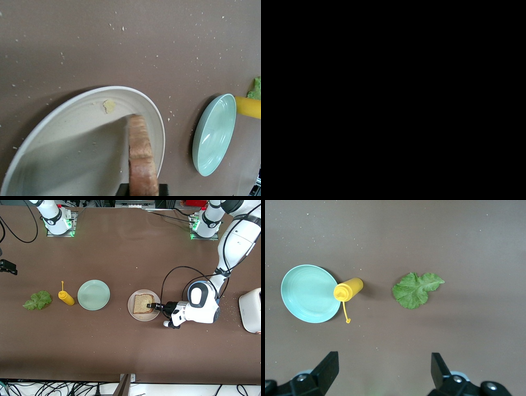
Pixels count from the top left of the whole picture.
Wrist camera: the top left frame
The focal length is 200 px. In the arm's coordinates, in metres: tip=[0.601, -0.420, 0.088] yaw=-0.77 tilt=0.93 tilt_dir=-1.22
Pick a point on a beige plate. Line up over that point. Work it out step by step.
Beige plate: at (67, 164)
Where the gripper would land: (84, 156)
Offset right in the picture ≈ -0.019 m
Offset up in the picture ≈ 0.001 m
Picture right, in the arm's axes = (cos(yaw), sin(yaw)) = (cos(-0.77), sin(-0.77)) = (0.718, -0.696)
Picture up, in the arm's axes = (-sin(yaw), cos(yaw)) = (0.696, 0.718)
Move = offset right × picture right + offset up × picture up = -0.019 × (0.718, -0.696) + 0.001 × (0.696, 0.718) = (-0.013, 0.014) m
Goal = tip + move = (0.601, -0.420) + (-0.013, 0.014) = (0.588, -0.406) m
Length of the move = √((-0.013)² + 0.014²) = 0.019 m
Lined up before moving (within 0.02 m)? 0.019 < 0.02, so yes
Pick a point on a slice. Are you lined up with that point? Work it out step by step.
Slice: at (142, 154)
Where the gripper would land: (84, 156)
Offset right in the picture ≈ 0.017 m
Offset up in the picture ≈ 0.024 m
Picture right, in the arm's axes = (cos(yaw), sin(yaw)) = (cos(-0.77), sin(-0.77)) = (0.718, -0.696)
Picture up, in the arm's axes = (-sin(yaw), cos(yaw)) = (0.696, 0.718)
Move = offset right × picture right + offset up × picture up = 0.017 × (0.718, -0.696) + 0.024 × (0.696, 0.718) = (0.029, 0.005) m
Goal = tip + move = (0.601, -0.420) + (0.029, 0.005) = (0.630, -0.415) m
Length of the move = √(0.029² + 0.005²) = 0.029 m
Lined up (within 0.02 m)? 0.029 ≥ 0.02, so no
